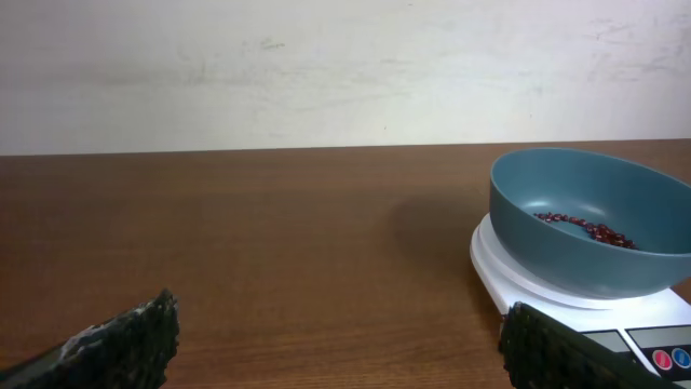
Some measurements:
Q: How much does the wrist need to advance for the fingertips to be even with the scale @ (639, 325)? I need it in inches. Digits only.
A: 5.1
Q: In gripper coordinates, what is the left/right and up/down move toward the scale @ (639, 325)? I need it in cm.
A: right 23.0; down 13.8
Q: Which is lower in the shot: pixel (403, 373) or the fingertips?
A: pixel (403, 373)
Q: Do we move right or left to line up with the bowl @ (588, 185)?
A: right
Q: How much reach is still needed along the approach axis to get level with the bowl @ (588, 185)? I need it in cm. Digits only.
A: 25.6
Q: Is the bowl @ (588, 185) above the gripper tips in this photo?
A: yes
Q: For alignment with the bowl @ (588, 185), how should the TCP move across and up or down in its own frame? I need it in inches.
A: right 9.8; down 3.0
